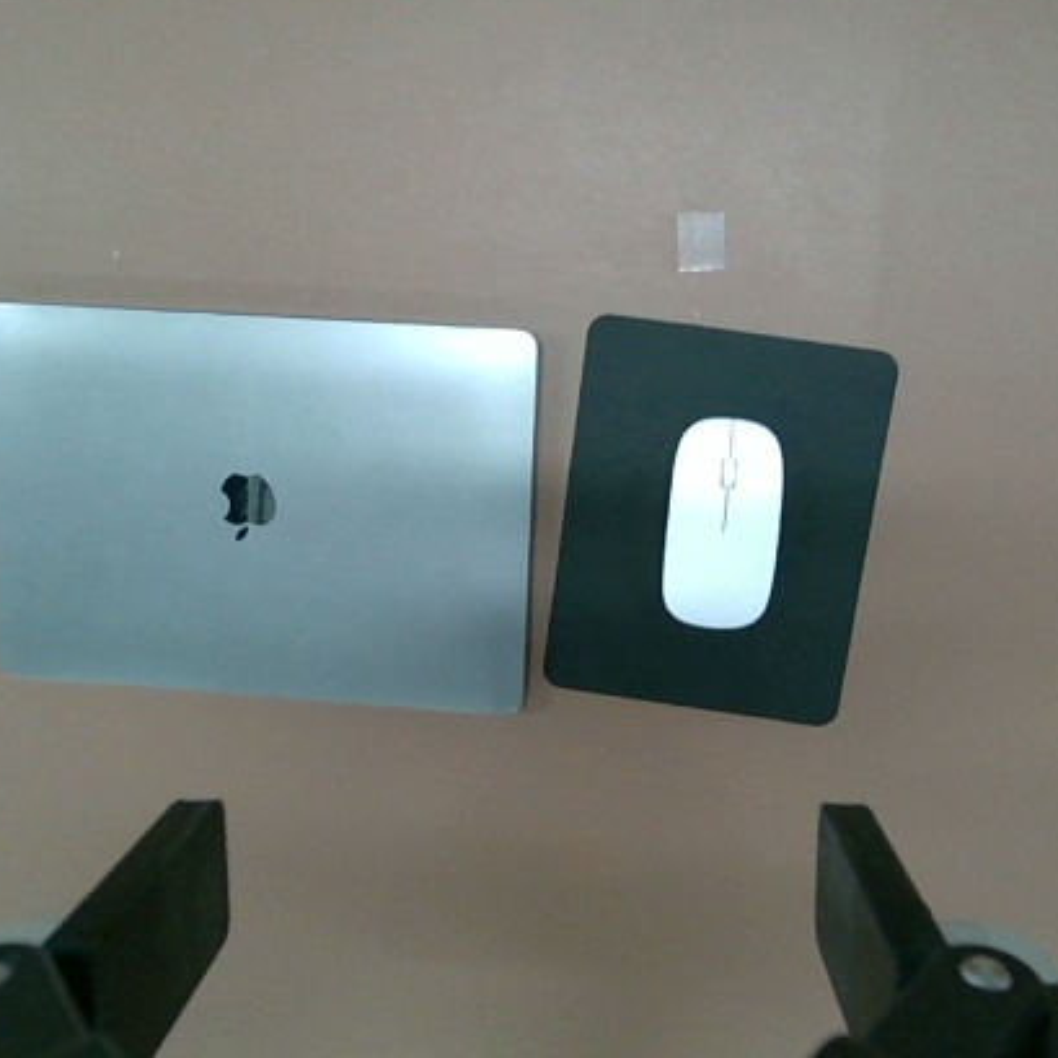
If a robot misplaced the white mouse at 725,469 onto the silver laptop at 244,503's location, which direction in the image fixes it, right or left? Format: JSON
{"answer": "right"}
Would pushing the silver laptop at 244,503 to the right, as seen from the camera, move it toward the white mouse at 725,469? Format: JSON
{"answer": "yes"}
